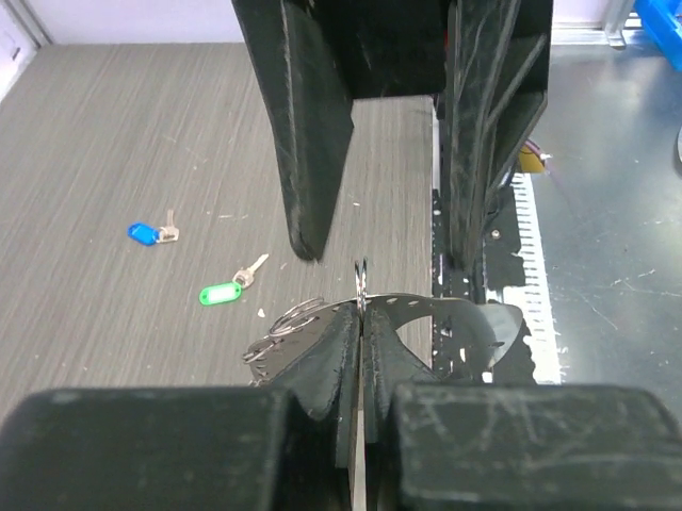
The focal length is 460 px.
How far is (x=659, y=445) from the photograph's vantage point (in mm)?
30

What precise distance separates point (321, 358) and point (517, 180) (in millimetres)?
557

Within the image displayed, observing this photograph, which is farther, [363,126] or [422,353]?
[363,126]

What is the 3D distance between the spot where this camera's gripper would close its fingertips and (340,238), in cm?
42.1

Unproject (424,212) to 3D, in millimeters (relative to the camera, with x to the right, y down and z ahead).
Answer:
(106, -54, 577)

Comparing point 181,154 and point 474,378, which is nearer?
point 474,378

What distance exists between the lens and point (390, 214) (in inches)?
22.82

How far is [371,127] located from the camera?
668 mm

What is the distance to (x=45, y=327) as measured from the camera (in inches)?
21.48

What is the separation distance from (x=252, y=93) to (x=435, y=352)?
19.75 inches

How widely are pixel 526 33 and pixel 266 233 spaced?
47.1 centimetres

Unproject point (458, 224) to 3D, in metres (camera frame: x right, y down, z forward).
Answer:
(0.031, -0.008, 0.121)

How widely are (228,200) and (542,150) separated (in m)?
0.429

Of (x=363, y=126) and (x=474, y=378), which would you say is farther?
(x=363, y=126)

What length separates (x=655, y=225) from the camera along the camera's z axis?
0.529 metres

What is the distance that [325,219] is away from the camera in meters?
0.150

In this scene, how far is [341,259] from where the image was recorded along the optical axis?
55.3cm

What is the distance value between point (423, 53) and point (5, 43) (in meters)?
0.956

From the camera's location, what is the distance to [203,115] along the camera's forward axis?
71.9cm

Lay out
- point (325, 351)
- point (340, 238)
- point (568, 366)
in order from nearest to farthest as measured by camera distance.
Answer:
point (325, 351) → point (568, 366) → point (340, 238)

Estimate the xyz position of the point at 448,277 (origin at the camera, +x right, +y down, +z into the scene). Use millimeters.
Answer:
(124, 25, 524)

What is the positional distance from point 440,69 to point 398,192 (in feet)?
1.423

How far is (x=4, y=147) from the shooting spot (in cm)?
72.2

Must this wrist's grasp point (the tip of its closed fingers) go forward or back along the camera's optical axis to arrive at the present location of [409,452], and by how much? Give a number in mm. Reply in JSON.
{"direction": "back", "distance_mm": 116}

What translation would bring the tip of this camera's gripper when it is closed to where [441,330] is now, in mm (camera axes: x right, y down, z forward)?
(102, 61, 336)

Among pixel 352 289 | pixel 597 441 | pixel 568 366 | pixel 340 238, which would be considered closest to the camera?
pixel 597 441

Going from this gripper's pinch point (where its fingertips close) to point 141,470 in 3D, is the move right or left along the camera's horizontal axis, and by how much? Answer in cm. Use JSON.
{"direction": "left", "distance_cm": 1.9}
